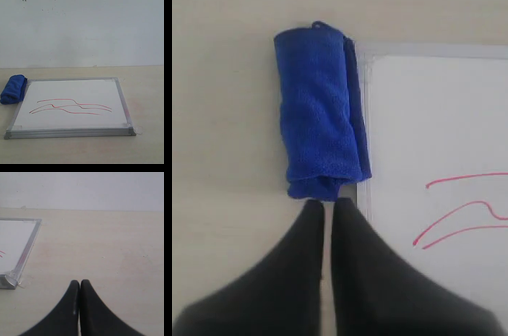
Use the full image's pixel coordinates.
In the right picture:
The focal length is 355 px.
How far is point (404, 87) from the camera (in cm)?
36.1
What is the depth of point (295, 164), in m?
0.299
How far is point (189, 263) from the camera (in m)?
0.313
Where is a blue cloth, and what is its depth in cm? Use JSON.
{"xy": [318, 111], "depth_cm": 31.0}
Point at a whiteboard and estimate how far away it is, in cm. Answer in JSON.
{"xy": [461, 119], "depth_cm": 35.9}
